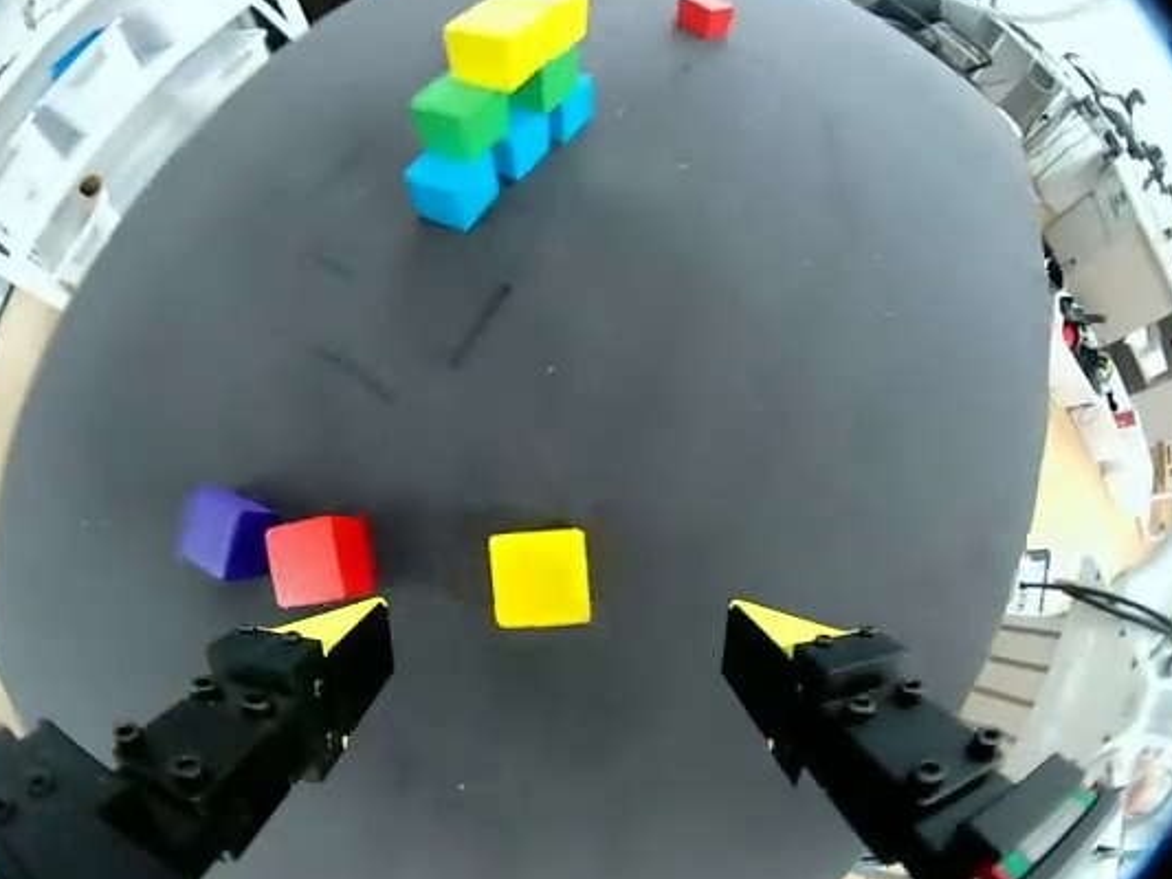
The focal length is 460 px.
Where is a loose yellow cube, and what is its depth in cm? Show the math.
Pixel: (539, 576)
Edges: (492, 583), (588, 575)
Apparent span = √((588 - 492)² + (583 - 575)²) = 96 px
True span ≈ 3.0 cm
Distance from the camera = focal length × true span / apparent span = 460 × 3.0 / 96 = 14.4 cm
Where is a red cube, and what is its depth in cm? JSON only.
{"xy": [319, 557], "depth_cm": 14.2}
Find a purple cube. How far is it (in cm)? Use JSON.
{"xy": [229, 530], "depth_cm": 14.3}
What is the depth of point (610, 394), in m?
0.182
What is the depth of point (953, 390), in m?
0.183
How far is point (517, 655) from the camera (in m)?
0.163
